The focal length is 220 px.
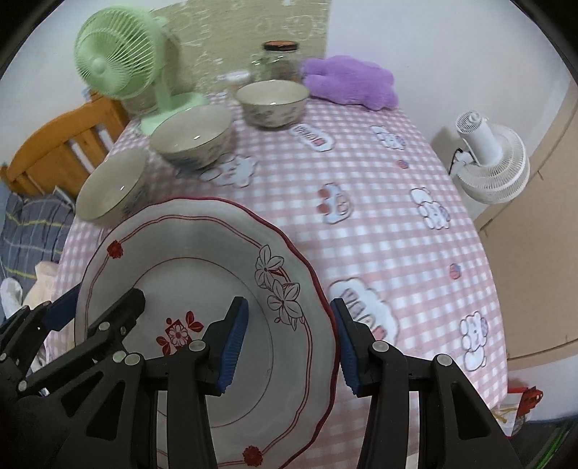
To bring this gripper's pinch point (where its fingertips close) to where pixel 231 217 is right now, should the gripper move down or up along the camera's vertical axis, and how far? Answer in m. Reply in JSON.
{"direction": "up", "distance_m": 0.054}

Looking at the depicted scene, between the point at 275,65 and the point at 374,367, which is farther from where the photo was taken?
the point at 275,65

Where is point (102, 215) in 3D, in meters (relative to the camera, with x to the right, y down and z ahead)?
(-0.206, -0.035, 0.184)

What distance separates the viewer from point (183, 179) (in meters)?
0.300

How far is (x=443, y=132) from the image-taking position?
554 mm

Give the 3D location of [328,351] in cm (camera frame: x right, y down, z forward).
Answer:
(1.8, 4.7, 9.2)

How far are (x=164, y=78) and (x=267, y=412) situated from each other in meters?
0.551

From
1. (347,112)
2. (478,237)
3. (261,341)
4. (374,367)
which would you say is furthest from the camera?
(347,112)

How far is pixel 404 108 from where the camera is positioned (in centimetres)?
49.8

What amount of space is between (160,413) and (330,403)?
0.367 ft

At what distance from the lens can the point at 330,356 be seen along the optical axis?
0.296 ft

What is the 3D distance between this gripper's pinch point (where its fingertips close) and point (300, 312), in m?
0.024

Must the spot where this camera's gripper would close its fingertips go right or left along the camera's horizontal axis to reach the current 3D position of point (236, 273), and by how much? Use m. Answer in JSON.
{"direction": "left", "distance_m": 0.032}

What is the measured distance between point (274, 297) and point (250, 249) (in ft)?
0.099

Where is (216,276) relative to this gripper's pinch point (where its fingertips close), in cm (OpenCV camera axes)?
(-4.5, -1.9, 0.4)

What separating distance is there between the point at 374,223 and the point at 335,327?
0.207 meters

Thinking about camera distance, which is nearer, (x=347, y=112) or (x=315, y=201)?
(x=315, y=201)

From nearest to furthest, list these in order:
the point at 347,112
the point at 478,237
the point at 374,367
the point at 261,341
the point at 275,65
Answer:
the point at 374,367, the point at 261,341, the point at 478,237, the point at 275,65, the point at 347,112

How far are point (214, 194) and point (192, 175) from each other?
60 mm

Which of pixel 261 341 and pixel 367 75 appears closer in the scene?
pixel 261 341

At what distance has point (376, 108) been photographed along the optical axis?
1.321 ft

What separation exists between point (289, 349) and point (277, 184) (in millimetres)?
233

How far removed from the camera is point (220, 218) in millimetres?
130

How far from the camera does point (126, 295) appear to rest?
112 mm

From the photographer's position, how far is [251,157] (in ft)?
1.051

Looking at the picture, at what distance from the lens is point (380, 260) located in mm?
245

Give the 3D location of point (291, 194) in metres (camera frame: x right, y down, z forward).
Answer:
(0.005, -0.069, 0.286)
